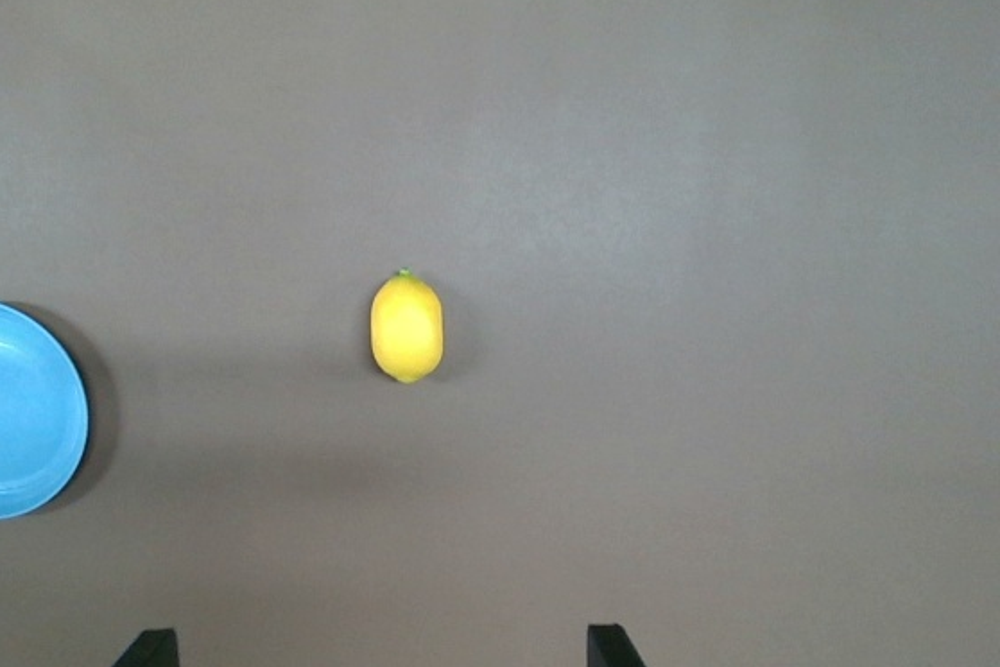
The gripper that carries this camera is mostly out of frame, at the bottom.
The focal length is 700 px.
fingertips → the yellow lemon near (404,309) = 16 inches
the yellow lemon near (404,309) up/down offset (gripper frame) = up 3 inches
